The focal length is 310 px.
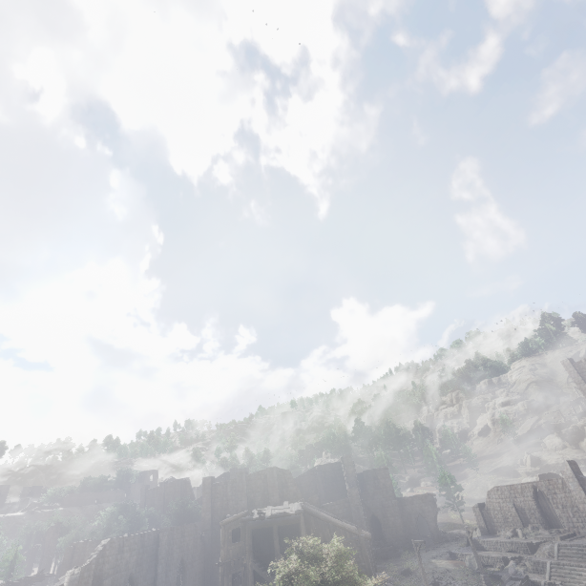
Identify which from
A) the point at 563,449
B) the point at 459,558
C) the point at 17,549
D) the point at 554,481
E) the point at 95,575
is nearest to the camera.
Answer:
the point at 95,575

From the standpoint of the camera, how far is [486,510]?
3947 cm

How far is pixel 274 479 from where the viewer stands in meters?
40.0

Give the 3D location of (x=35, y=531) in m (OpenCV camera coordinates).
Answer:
(-55.85, 51.94, 66.30)

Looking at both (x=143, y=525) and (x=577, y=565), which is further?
(x=143, y=525)

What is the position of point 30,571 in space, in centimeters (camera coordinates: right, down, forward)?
(-4755, 5051, 5516)

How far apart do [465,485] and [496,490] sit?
141 ft

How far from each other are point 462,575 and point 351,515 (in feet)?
40.3

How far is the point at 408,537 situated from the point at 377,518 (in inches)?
254

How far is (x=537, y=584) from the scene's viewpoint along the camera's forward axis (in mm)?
26709

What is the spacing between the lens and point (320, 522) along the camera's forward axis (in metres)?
27.5

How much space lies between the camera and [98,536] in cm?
5619

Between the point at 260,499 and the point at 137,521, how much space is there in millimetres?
31518

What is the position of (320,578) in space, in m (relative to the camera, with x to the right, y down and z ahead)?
(1.09, 11.35, 11.98)

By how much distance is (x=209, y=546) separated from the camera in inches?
1483

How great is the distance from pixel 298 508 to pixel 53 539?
58.8m

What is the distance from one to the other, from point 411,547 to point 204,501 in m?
30.9

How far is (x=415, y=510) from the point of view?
46815mm

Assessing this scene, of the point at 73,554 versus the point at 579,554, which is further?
the point at 73,554

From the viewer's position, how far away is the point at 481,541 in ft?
118

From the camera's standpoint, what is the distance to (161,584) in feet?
95.6

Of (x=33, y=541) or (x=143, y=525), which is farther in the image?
(x=33, y=541)

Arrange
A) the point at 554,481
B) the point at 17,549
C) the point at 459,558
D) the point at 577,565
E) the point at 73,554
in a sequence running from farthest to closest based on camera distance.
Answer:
the point at 17,549 > the point at 73,554 > the point at 459,558 > the point at 554,481 > the point at 577,565
